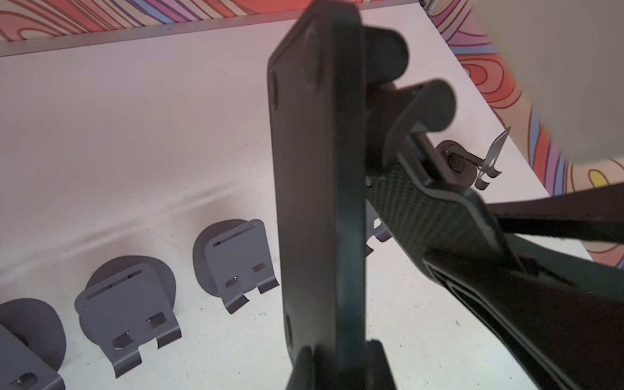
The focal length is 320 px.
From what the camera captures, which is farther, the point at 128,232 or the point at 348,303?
the point at 128,232

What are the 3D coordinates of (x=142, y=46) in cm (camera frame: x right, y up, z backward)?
(-23.4, 19.4, -44.8)

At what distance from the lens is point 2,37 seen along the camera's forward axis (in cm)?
40.9

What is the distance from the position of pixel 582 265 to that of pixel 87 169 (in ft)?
1.430

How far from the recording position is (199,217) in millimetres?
381

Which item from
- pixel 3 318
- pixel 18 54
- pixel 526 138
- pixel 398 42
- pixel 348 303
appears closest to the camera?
pixel 348 303

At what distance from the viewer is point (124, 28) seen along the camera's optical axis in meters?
0.469

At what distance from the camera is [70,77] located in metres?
0.403

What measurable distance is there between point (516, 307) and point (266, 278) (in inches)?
11.27

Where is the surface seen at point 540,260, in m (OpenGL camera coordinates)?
(0.071, -0.019, -0.095)

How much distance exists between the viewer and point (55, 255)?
0.331m

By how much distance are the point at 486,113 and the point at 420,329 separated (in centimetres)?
41.7

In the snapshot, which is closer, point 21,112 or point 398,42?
point 398,42

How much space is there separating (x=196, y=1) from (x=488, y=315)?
0.549 meters

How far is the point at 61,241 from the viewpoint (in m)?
0.337

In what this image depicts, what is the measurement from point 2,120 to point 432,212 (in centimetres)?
47.0

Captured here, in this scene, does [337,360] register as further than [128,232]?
No

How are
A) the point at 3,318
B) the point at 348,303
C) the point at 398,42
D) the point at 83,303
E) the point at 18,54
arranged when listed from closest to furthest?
the point at 348,303
the point at 398,42
the point at 83,303
the point at 3,318
the point at 18,54

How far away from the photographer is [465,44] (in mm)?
669

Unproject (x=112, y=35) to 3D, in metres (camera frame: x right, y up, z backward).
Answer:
(-0.277, 0.210, -0.450)

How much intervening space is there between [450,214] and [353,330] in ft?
0.164

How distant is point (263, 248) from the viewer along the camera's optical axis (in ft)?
1.061

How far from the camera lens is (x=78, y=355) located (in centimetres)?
30.7
